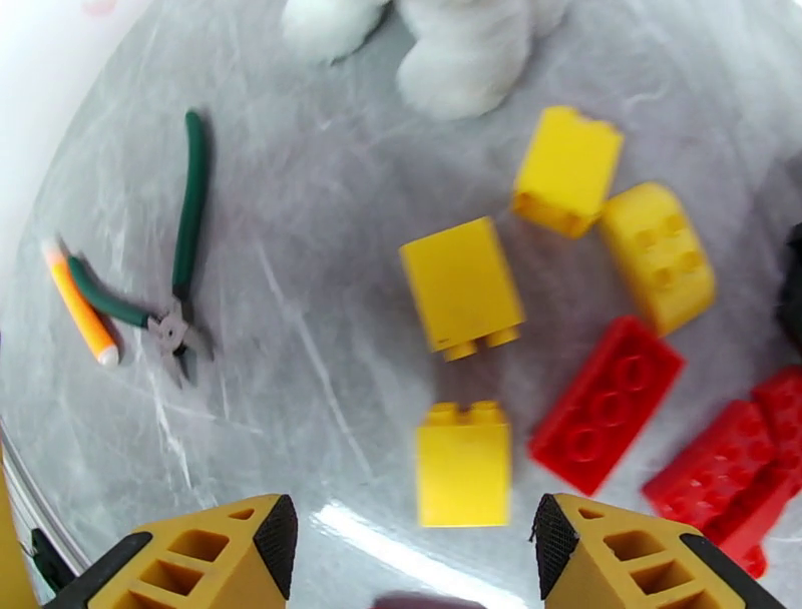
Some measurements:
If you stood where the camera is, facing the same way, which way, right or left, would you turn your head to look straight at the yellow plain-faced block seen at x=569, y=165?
Right
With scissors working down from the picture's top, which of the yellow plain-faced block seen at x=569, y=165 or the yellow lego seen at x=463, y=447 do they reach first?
The yellow plain-faced block
